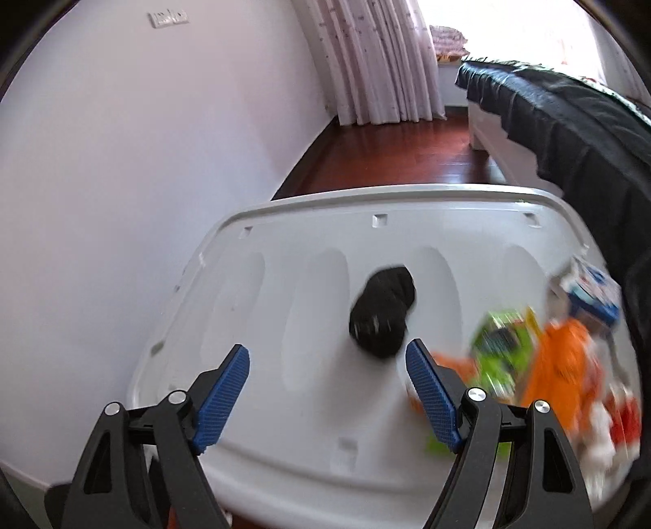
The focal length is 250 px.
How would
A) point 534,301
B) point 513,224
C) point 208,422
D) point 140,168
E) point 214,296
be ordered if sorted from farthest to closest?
1. point 140,168
2. point 214,296
3. point 513,224
4. point 534,301
5. point 208,422

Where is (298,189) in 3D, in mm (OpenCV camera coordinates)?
(-151, -477, 1231)

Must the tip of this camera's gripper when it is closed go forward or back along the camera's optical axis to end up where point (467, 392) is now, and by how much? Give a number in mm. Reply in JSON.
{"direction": "back", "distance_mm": 59}

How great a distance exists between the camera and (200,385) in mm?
78

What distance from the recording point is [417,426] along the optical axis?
0.173m

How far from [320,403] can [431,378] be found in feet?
0.507

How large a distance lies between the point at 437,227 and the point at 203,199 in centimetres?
68.8

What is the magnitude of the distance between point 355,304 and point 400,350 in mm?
62

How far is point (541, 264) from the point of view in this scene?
221mm

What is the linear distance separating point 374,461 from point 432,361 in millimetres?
134

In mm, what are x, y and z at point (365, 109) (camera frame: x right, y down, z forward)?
(285, -1299, 1545)

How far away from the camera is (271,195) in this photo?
1.058 metres

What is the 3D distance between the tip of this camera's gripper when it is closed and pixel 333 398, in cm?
10.7

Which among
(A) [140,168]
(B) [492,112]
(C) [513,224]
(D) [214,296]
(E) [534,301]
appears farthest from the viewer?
(B) [492,112]

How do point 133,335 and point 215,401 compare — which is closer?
point 215,401

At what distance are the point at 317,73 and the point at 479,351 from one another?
80.34 inches

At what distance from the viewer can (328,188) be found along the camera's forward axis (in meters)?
1.182

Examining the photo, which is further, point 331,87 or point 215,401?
point 331,87

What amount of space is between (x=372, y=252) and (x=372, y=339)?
0.470 feet

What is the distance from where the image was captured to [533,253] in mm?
233

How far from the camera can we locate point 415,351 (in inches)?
4.04

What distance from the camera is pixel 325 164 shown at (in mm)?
1369

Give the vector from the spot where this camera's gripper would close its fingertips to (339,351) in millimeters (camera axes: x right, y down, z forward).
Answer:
(11, 31, 111)

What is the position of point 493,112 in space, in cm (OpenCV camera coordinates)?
(56.0, -57.0, 55.6)

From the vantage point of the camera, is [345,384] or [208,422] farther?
[345,384]

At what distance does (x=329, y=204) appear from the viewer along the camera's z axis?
1.304 ft

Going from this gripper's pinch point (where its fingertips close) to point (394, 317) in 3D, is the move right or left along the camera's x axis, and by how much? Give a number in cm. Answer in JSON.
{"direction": "right", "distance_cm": 5.2}
